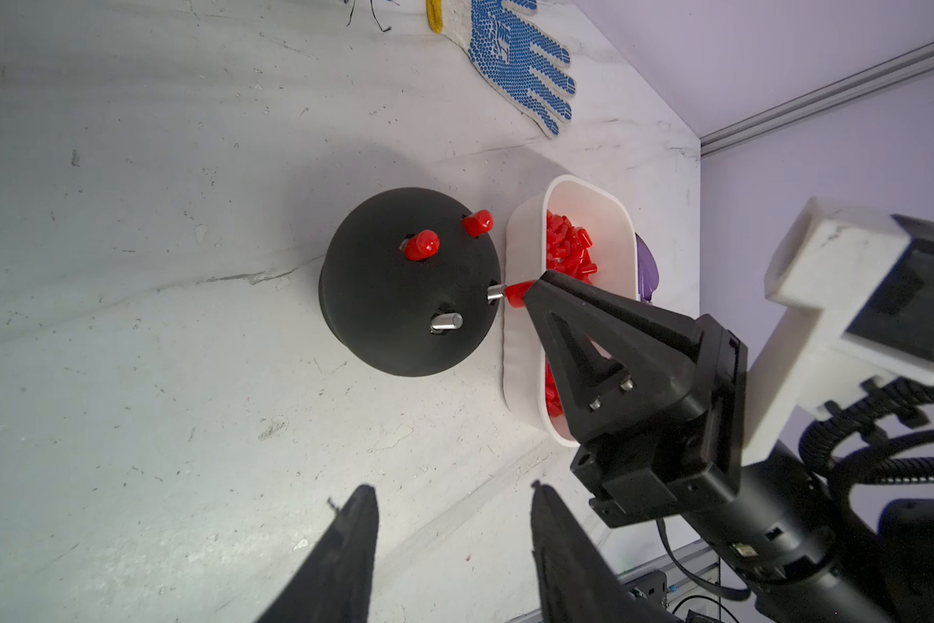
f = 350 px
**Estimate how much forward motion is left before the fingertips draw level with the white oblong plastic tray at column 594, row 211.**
35.1 cm

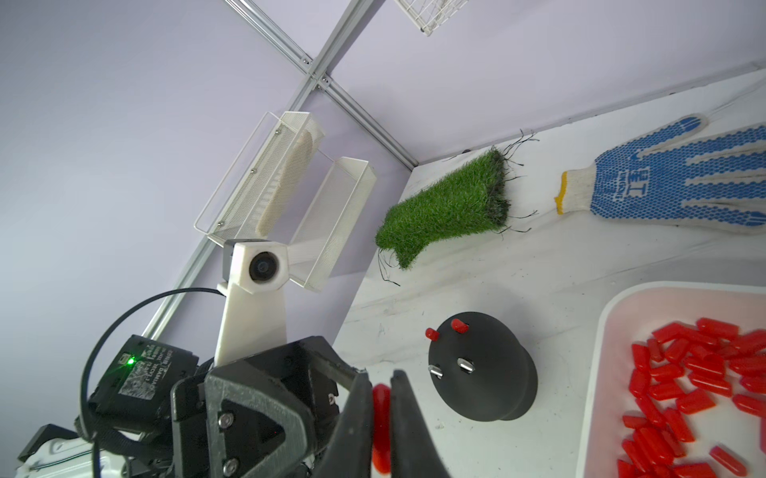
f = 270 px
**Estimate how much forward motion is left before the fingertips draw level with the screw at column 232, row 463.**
1.3 cm

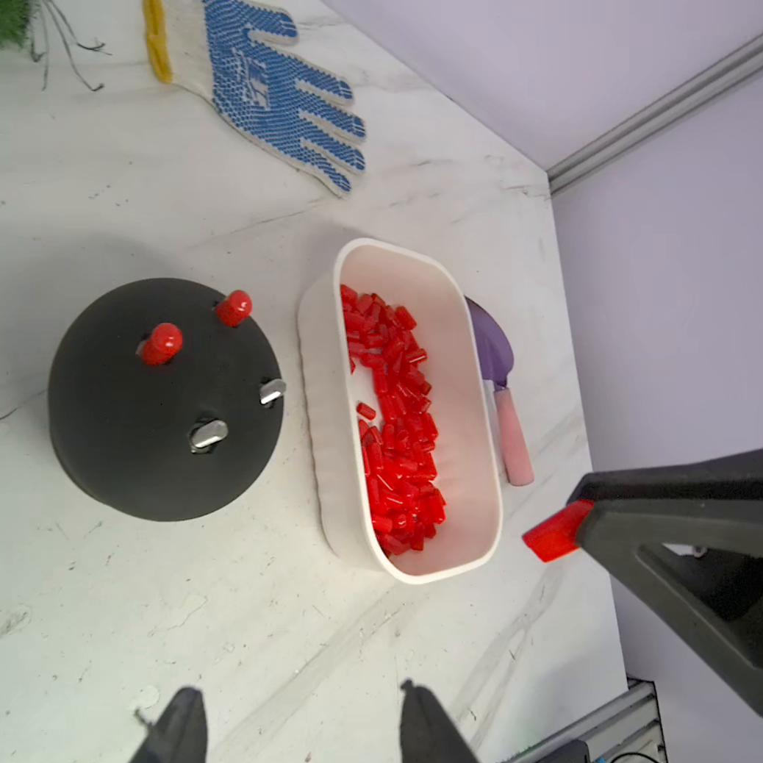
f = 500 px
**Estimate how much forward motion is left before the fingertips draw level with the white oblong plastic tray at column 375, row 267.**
37.0 cm

